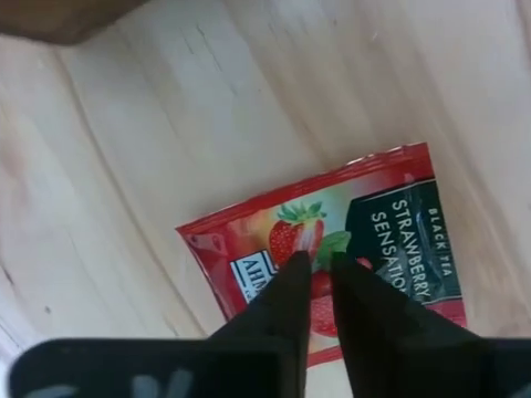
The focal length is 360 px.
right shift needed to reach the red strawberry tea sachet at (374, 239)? yes
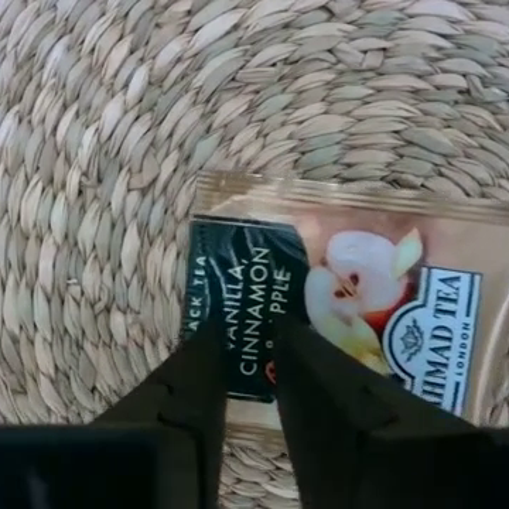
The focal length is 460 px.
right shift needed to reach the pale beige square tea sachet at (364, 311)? yes
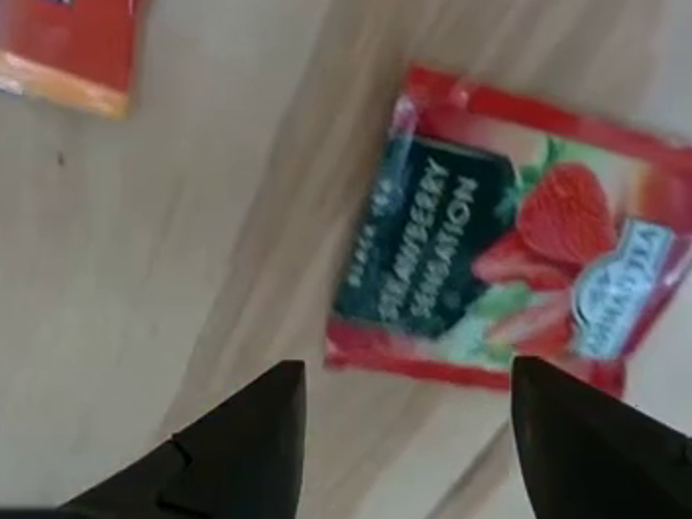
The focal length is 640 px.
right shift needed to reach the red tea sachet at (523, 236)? yes
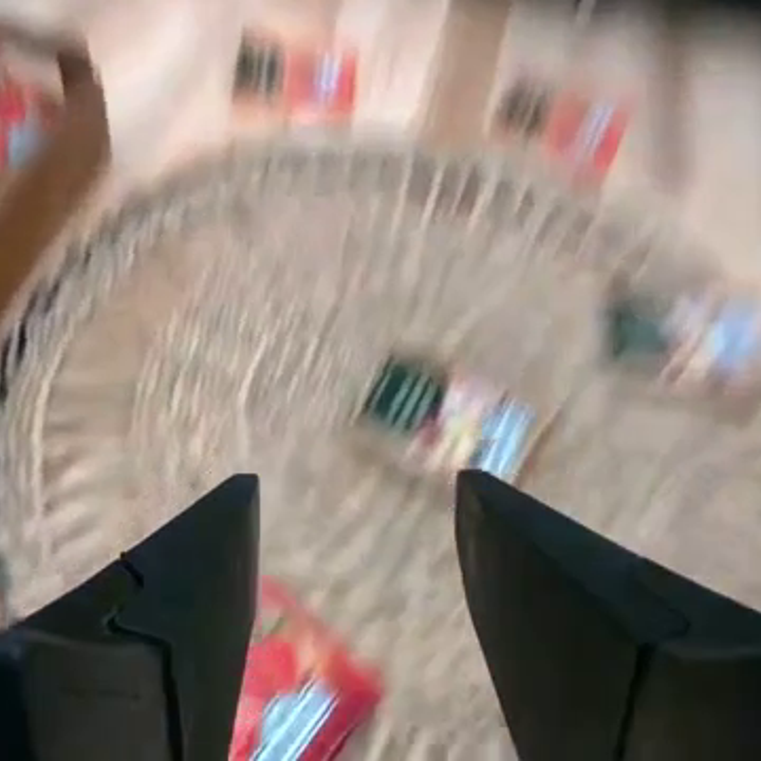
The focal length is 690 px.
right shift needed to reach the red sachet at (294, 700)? no
